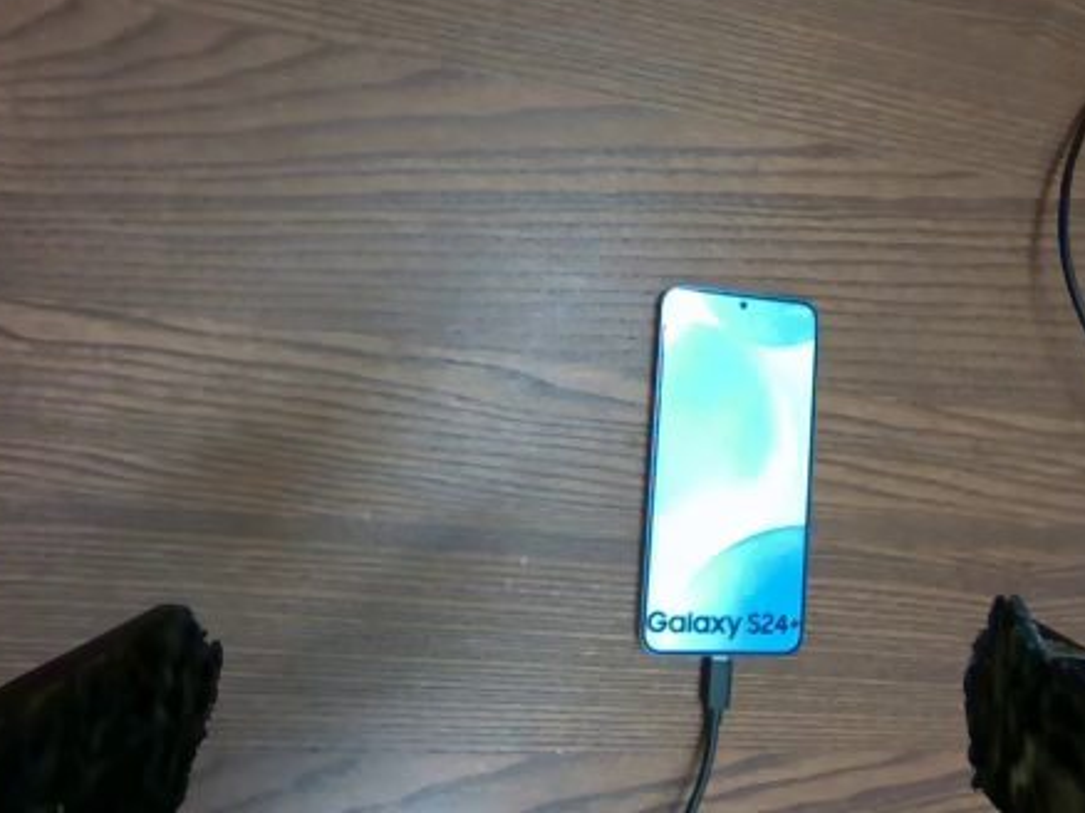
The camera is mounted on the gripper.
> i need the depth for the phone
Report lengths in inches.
about 13.7 inches
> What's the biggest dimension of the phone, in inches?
about 6.2 inches
